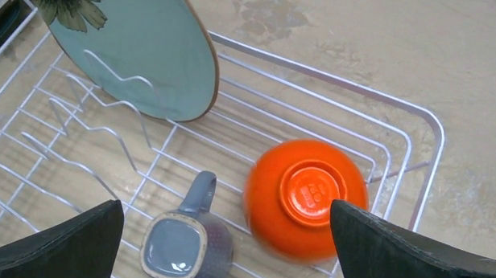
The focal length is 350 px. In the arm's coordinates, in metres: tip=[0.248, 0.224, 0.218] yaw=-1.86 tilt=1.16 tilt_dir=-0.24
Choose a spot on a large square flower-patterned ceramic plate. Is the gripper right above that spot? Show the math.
Large square flower-patterned ceramic plate: pixel (117, 10)
Where the gripper would land: (247, 245)
Error right in the picture: about -0.101 m
Error up in the picture: about 0.181 m
Picture right, in the arm's axes = (cos(yaw), sin(yaw)) = (cos(-1.86), sin(-1.86)) = (-0.285, -0.958)
Picture up, in the arm's axes = (-sin(yaw), cos(yaw)) = (0.958, -0.285)
Move = error right * picture right + error up * picture up = -0.101 * (-0.285, -0.958) + 0.181 * (0.958, -0.285) = (0.202, 0.045) m
Target = tip + move = (0.248, 0.224) + (0.202, 0.045) = (0.450, 0.269) m
Length of the move = sqrt(0.202^2 + 0.045^2) = 0.207 m
Lined up (within 0.02 m)? 0.207 >= 0.02, so no
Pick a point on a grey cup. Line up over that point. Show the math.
Grey cup: pixel (188, 247)
Where the gripper would land: (247, 245)
Error right in the picture: about -0.034 m
Error up in the picture: about -0.010 m
Picture right, in the arm's axes = (cos(yaw), sin(yaw)) = (cos(-1.86), sin(-1.86)) = (-0.285, -0.958)
Picture up, in the arm's axes = (-sin(yaw), cos(yaw)) = (0.958, -0.285)
Move = error right * picture right + error up * picture up = -0.034 * (-0.285, -0.958) + (-0.010) * (0.958, -0.285) = (0.000, 0.035) m
Target = tip + move = (0.248, 0.224) + (0.000, 0.035) = (0.248, 0.259) m
Length of the move = sqrt(0.000^2 + 0.035^2) = 0.035 m
Already lined up (within 0.02 m)? 0.035 >= 0.02, so no
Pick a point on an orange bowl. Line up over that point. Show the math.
Orange bowl: pixel (303, 175)
Where the gripper would land: (247, 245)
Error right in the picture: about 0.048 m
Error up in the picture: about 0.045 m
Picture right, in the arm's axes = (cos(yaw), sin(yaw)) = (cos(-1.86), sin(-1.86)) = (-0.285, -0.958)
Picture up, in the arm's axes = (-sin(yaw), cos(yaw)) = (0.958, -0.285)
Move = error right * picture right + error up * picture up = 0.048 * (-0.285, -0.958) + 0.045 * (0.958, -0.285) = (0.029, -0.059) m
Target = tip + move = (0.248, 0.224) + (0.029, -0.059) = (0.277, 0.165) m
Length of the move = sqrt(0.029^2 + (-0.059)^2) = 0.066 m
Already lined up (within 0.02 m)? 0.066 >= 0.02, so no
